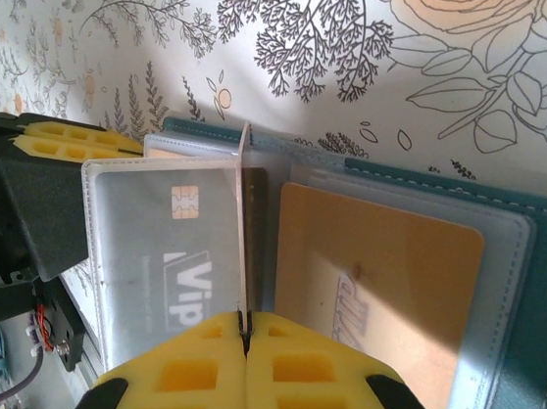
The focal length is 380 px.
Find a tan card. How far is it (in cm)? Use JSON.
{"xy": [375, 276], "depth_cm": 10.2}
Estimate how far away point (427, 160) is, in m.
0.10
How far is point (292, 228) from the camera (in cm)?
12.4
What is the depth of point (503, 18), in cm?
8.1
